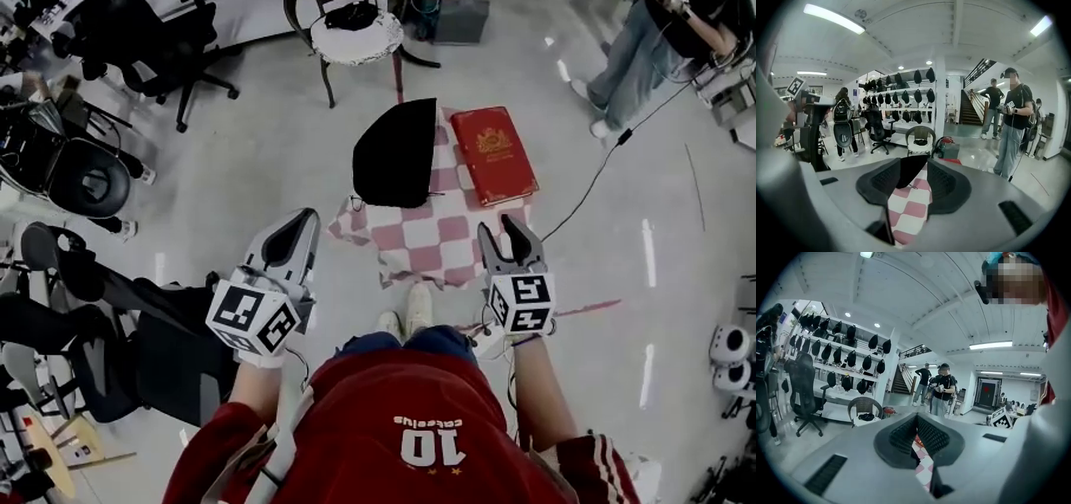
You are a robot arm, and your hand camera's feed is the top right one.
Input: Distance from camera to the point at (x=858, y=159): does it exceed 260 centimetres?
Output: No
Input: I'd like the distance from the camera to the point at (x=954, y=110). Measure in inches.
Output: 139.1 inches
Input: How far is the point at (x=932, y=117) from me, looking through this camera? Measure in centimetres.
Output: 140.3 centimetres
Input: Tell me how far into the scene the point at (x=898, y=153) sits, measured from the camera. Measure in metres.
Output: 1.638 metres
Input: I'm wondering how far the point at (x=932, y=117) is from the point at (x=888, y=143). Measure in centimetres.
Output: 145.3 centimetres
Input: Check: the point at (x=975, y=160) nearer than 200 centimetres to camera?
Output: Yes
